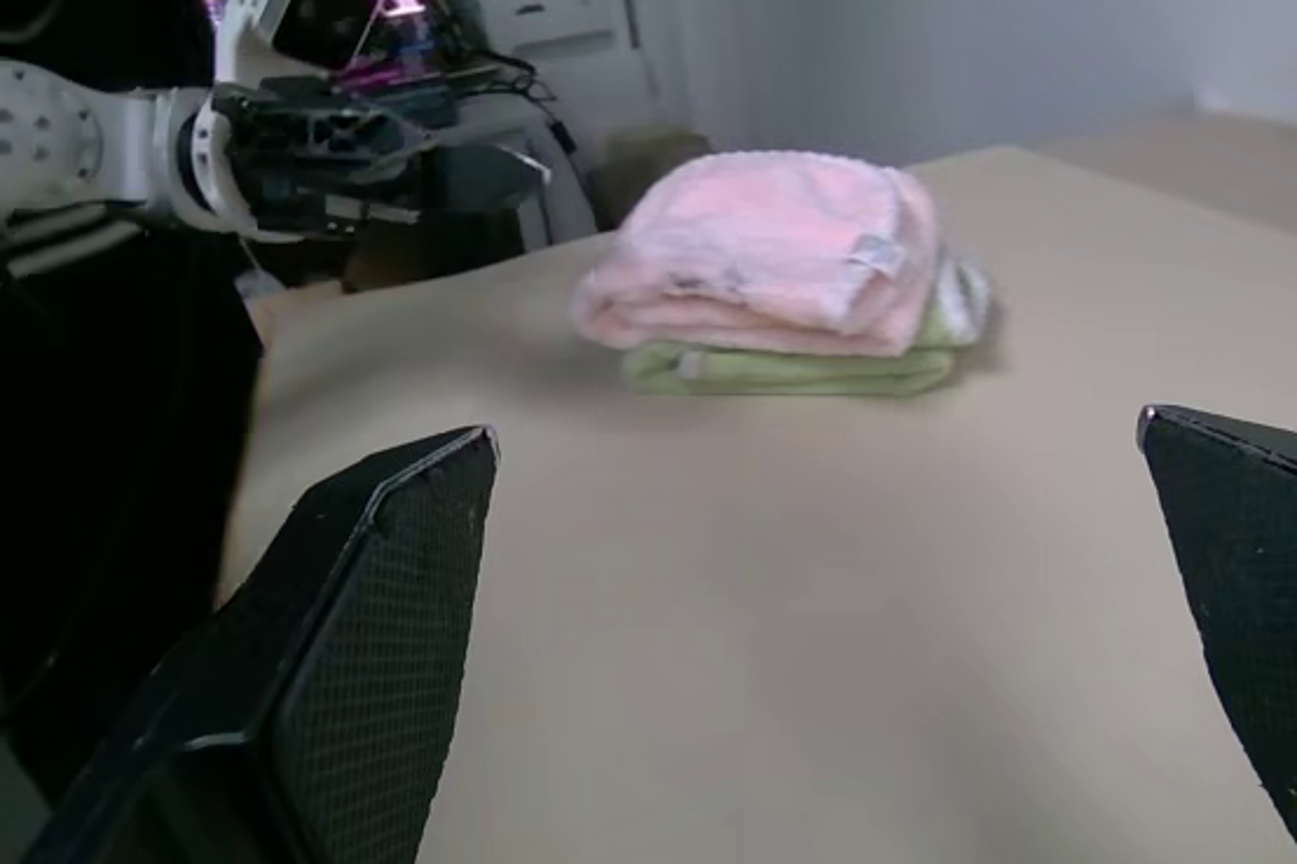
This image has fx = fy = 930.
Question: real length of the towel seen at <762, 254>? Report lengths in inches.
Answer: 6.3 in

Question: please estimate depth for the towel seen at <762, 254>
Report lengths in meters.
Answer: 0.436 m

